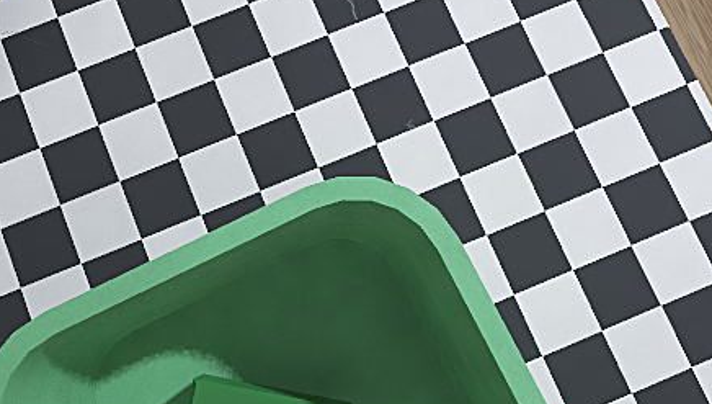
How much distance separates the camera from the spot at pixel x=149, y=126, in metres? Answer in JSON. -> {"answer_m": 0.221}
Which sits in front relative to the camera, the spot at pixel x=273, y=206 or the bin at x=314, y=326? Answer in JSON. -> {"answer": "spot at pixel x=273, y=206"}
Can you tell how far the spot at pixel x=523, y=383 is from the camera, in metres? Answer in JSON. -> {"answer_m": 0.145}
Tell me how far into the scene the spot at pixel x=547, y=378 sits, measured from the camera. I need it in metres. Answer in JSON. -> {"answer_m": 0.216}
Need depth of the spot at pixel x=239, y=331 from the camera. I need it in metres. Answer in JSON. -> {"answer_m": 0.207}
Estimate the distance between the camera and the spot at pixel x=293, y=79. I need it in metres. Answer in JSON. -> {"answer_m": 0.230}
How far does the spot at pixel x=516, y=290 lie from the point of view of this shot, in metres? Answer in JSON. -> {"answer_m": 0.221}
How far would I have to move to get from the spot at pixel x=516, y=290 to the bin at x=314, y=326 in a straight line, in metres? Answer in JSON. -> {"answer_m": 0.073}
